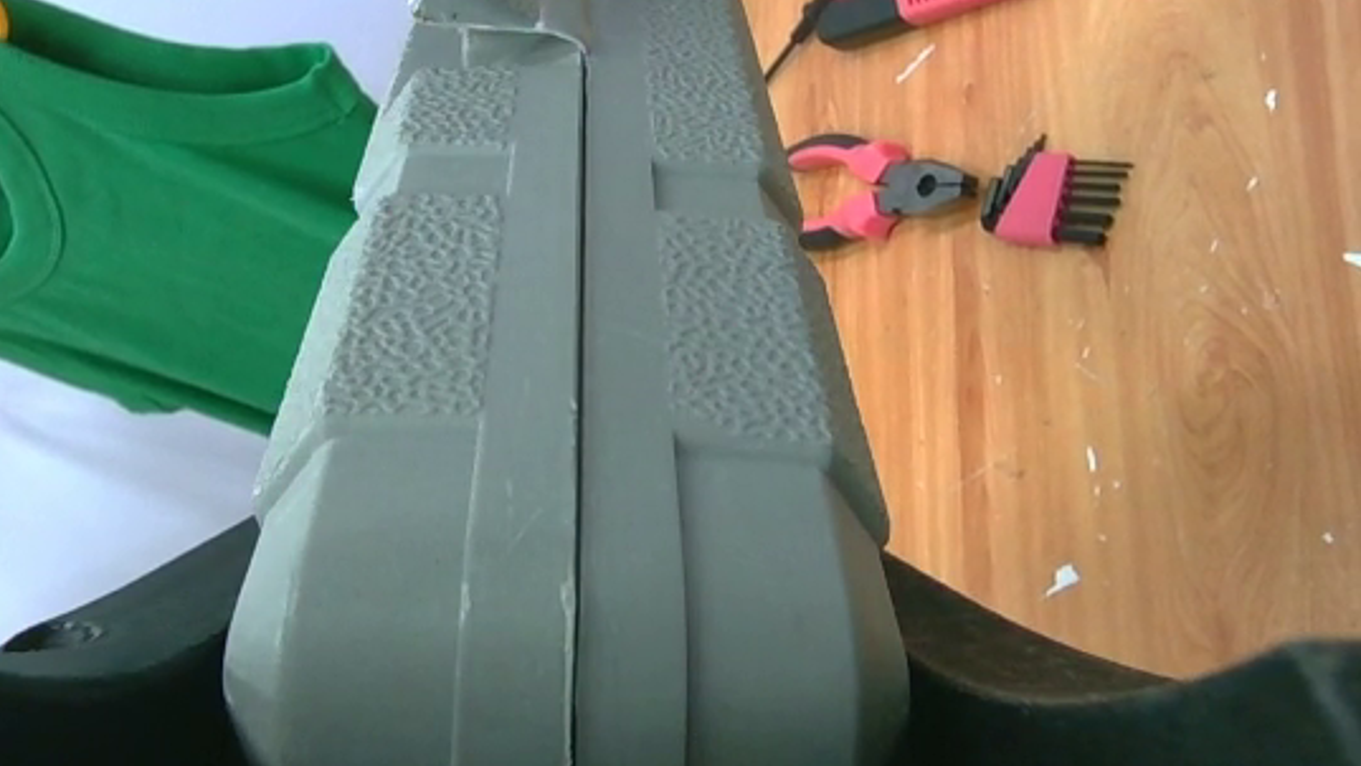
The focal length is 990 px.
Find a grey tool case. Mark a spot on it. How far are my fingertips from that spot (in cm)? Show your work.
Where the fingertips would meet: at (565, 460), depth ≈ 14.9 cm
Grey tool case: at (574, 300), depth ≈ 7.6 cm
Ahead = object depth − fingertip depth = 7.6 − 14.9 = -7.3 cm
Right of the fingertips ≈ 0.1 cm
Down from the fingertips ≈ -2.1 cm
Straight-line distance = √(ahead² + right² + down²) = √((-7.3)² + 0.1² + (-2.1)²) = 7.6 cm
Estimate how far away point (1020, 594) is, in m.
0.35
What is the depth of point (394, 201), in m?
0.09
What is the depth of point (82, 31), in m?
0.42
